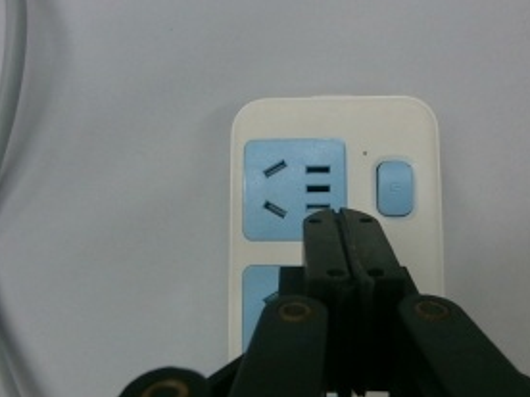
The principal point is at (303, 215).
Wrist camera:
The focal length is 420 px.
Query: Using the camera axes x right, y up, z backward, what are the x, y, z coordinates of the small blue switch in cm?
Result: (3.0, 0.9, -13.8)
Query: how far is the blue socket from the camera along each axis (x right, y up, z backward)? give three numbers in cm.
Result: (-0.3, 0.9, -13.9)
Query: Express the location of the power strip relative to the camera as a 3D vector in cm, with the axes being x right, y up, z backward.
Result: (1.0, 0.8, -13.9)
